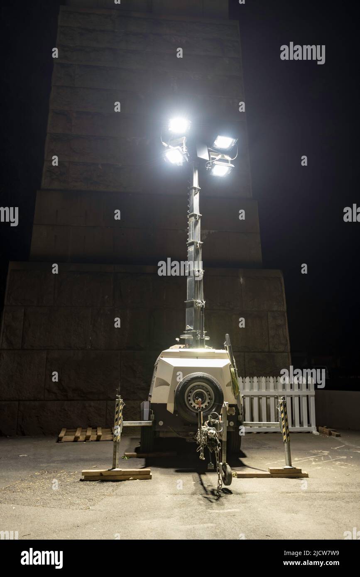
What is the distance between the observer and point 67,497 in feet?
18.8

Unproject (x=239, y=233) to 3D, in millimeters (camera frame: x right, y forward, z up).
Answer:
(2081, 14344, 1914)

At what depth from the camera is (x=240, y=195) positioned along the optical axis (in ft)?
48.2

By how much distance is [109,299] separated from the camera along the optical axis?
12.7m

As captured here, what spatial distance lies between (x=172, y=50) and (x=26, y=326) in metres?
11.6

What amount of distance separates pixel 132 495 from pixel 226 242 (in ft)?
32.2

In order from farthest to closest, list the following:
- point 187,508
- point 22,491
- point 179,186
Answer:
1. point 179,186
2. point 22,491
3. point 187,508

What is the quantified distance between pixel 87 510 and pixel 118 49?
15.5m

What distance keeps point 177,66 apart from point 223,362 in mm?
12199

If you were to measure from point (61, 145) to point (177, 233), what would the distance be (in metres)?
5.07

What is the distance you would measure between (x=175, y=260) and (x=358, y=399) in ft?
23.2

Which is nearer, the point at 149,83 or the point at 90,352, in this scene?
the point at 90,352

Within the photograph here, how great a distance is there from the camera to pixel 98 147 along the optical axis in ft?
47.0

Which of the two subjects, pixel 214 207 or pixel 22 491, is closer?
pixel 22 491

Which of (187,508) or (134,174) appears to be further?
(134,174)

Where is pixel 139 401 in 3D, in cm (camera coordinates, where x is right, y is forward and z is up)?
(-121, 1228, -340)

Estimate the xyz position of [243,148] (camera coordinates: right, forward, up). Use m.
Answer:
(2.36, 15.11, 5.17)

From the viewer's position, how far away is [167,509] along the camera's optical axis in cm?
505

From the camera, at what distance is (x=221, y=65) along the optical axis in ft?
51.6

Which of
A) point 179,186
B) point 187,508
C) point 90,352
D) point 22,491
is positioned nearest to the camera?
point 187,508

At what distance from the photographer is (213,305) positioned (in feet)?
43.0

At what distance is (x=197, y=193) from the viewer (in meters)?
11.1

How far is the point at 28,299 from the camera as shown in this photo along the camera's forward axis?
1241 cm
